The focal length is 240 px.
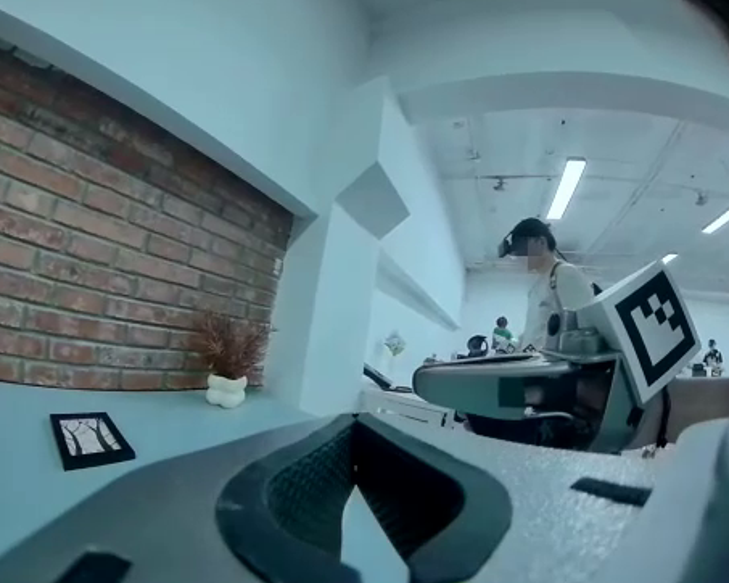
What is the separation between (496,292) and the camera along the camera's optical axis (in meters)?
4.354

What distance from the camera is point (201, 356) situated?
626mm

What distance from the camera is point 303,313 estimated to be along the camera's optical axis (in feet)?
2.691

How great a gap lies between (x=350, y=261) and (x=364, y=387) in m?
0.604

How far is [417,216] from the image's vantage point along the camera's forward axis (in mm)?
1995

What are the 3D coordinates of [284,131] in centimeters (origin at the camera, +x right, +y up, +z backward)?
(-25.9, 53.1, -69.4)

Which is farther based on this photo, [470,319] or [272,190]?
[470,319]

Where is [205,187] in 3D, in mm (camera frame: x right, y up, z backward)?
(-469, 313, -608)

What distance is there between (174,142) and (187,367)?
0.644 m

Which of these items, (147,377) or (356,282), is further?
(356,282)

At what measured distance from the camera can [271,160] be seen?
0.665 metres

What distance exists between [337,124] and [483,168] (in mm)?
2351

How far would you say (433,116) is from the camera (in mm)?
1105

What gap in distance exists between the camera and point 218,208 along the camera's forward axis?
65.6cm

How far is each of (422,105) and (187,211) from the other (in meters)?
1.166

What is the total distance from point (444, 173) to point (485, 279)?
97.83 inches

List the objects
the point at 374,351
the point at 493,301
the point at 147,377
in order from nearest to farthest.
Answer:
the point at 147,377 < the point at 374,351 < the point at 493,301

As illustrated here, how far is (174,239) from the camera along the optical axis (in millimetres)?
545

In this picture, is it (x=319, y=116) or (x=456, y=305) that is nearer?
(x=319, y=116)

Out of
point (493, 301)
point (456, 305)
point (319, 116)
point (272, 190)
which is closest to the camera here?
point (272, 190)

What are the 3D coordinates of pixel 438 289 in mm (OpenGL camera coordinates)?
(835, 29, -2693)

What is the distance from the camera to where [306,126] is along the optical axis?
2.588ft

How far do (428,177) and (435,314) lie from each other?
5.516 feet
